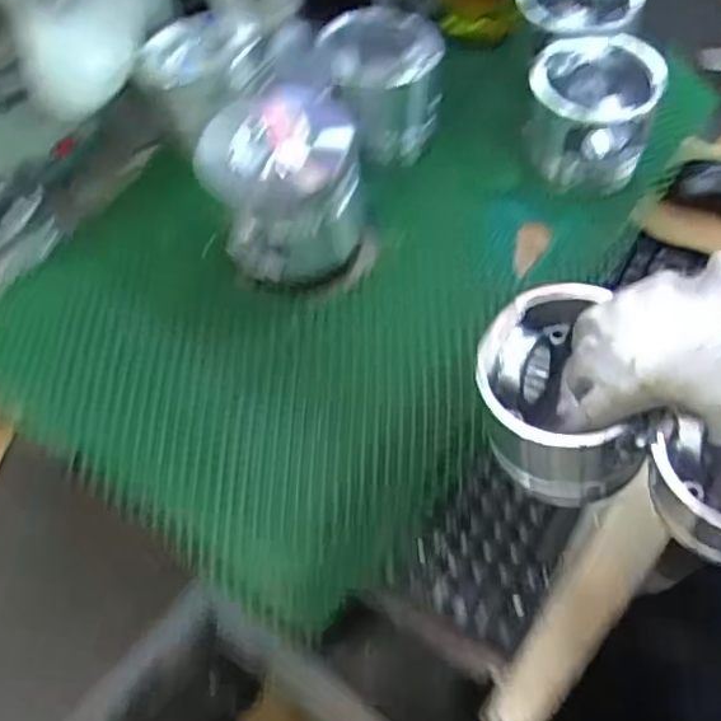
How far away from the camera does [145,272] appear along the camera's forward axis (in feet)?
2.664

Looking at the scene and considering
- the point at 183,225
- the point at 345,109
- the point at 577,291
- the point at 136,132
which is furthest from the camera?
the point at 183,225

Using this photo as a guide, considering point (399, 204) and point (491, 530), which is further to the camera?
point (399, 204)

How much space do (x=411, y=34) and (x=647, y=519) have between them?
46.7cm

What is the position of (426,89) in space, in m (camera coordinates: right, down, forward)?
(0.061, -0.244, 0.646)

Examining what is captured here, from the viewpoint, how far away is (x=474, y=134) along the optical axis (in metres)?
0.768

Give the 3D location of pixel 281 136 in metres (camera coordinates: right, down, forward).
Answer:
(-0.059, -0.175, 0.575)

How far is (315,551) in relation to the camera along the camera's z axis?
611 millimetres

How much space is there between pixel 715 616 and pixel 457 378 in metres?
0.270

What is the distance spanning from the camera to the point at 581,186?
682 millimetres

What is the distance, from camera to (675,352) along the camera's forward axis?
0.370m

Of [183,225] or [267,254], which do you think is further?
[183,225]

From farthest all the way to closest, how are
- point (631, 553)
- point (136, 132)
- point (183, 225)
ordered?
point (183, 225), point (136, 132), point (631, 553)

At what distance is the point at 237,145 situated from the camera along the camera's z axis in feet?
1.841

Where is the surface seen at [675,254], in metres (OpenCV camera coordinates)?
(0.321, -0.108, 0.714)

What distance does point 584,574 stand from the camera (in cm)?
57.2

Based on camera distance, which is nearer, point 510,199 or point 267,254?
point 267,254

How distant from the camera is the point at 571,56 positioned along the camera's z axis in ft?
2.059

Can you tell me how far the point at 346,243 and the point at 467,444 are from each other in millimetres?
201

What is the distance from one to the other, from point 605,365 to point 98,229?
0.563 metres

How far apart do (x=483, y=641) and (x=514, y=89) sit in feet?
1.768

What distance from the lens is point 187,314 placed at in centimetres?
62.2

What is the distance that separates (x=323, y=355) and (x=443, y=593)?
0.702ft
